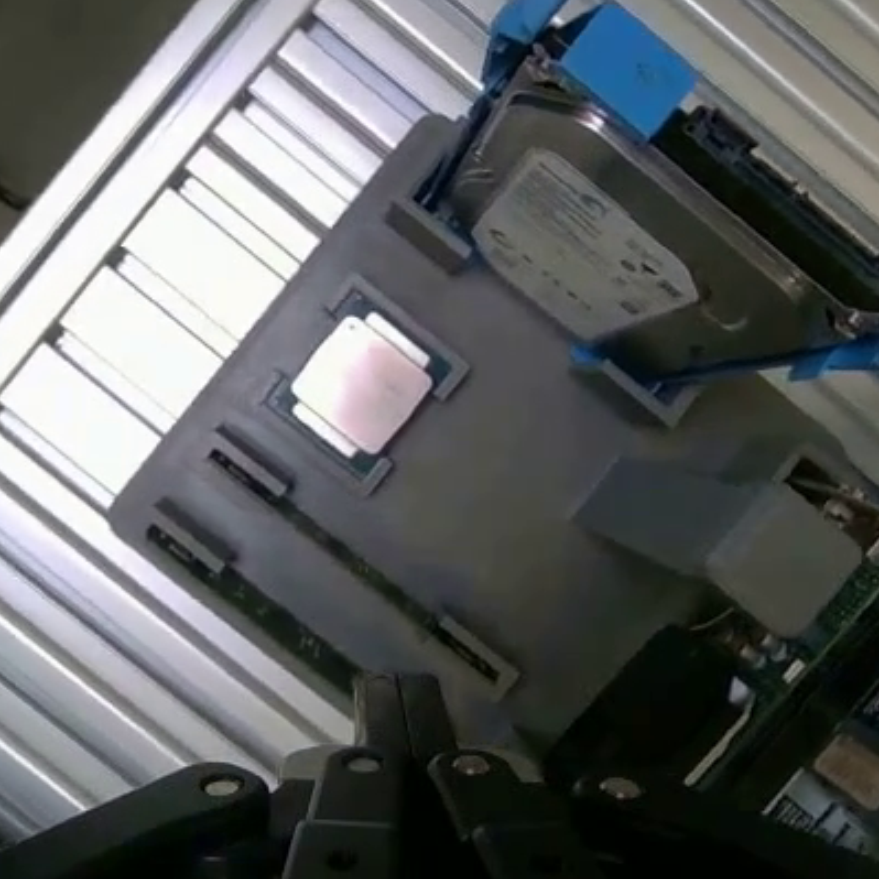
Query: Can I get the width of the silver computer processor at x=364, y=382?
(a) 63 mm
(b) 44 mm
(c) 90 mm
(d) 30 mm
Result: b
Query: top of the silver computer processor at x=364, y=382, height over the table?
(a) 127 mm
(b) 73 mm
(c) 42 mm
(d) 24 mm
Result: d
